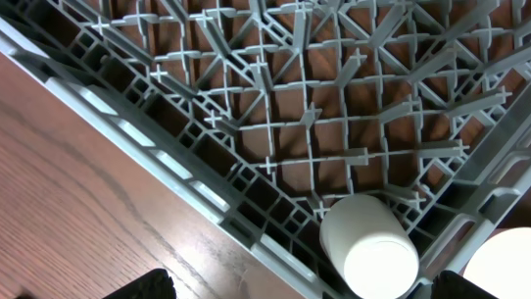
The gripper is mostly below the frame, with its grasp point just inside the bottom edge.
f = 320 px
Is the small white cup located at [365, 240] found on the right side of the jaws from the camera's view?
Yes.
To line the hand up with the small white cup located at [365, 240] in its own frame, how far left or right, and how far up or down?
Right 4.9cm, down 7.2cm.
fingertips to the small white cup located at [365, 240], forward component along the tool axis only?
~11.9cm.
